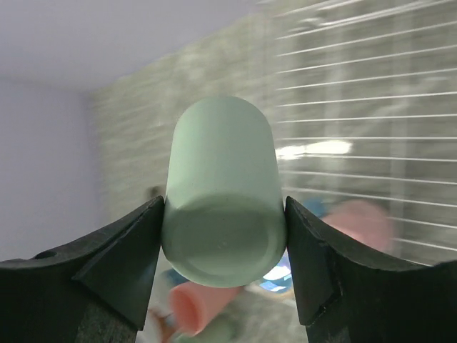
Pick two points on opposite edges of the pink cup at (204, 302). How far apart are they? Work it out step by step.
Actual size ~ 7.6 cm
Opposite edges: (185, 283), (216, 314)
Apparent size = sqrt((216 - 185)**2 + (314 - 283)**2) = 44 px
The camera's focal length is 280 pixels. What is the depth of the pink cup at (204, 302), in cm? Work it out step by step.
Depth = focal length * actual size / apparent size = 280 * 7.6 / 44 = 48.4 cm
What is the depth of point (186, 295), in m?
0.529
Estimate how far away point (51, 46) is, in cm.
57.6
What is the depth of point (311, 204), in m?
0.358
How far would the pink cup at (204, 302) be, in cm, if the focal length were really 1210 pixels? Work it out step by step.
Depth = focal length * actual size / apparent size = 1210 * 7.6 / 44 = 209.0 cm
